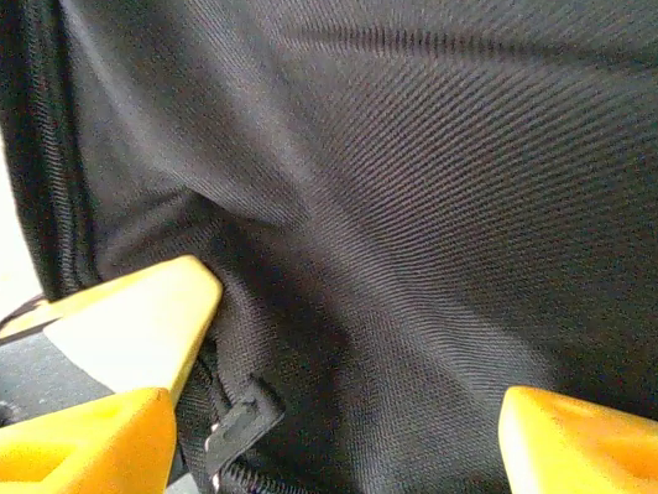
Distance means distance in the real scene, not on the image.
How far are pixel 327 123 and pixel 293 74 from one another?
0.013 meters

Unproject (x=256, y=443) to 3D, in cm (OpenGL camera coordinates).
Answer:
(-2.0, -5.3, -13.3)

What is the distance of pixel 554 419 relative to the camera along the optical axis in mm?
76

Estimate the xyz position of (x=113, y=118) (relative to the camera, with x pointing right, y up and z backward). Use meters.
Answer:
(-0.062, 0.037, -0.137)

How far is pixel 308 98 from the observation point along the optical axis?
0.097 m

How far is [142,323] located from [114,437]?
0.186ft

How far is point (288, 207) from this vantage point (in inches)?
4.70

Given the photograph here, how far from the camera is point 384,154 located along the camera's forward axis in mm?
88

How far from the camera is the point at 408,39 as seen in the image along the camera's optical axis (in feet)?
0.250

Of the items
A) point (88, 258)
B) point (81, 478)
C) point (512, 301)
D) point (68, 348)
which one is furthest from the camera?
point (88, 258)

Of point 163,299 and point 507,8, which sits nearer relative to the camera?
point 507,8

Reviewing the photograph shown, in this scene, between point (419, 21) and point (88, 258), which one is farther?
point (88, 258)

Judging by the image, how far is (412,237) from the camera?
94 millimetres

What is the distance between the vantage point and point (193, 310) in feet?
0.422

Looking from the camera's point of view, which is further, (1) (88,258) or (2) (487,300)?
(1) (88,258)

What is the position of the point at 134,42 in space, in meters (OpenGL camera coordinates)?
(-0.050, 0.052, -0.121)

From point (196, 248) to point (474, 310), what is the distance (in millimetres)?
79

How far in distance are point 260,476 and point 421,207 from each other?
8.6cm

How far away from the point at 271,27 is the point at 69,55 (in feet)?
0.236

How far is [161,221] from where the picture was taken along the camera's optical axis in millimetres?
142

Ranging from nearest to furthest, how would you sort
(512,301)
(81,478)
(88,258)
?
1. (81,478)
2. (512,301)
3. (88,258)

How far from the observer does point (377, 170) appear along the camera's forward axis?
91 mm
